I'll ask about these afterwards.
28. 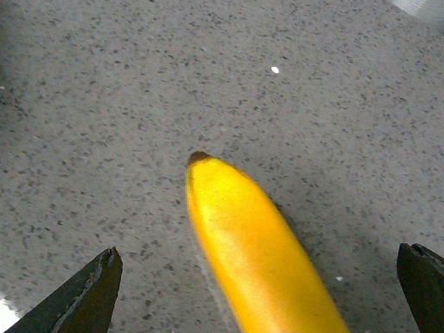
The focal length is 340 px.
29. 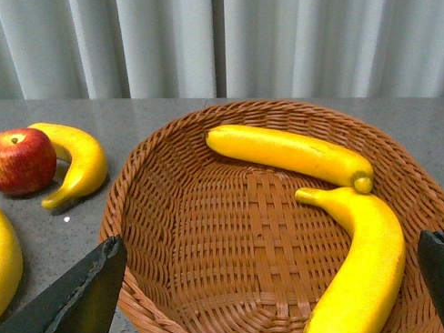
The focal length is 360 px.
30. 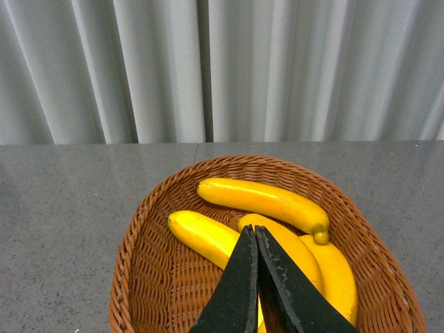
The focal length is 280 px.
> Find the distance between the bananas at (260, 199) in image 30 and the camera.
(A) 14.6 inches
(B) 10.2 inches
A
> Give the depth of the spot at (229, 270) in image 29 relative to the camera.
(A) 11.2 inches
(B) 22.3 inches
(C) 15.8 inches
A
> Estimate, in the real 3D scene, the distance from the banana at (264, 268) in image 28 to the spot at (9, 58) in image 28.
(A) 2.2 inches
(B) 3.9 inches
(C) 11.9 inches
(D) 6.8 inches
D
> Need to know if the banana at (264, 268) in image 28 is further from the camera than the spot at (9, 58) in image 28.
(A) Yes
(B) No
B
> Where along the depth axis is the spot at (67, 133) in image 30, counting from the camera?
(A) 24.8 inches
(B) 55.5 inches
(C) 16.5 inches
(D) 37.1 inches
A
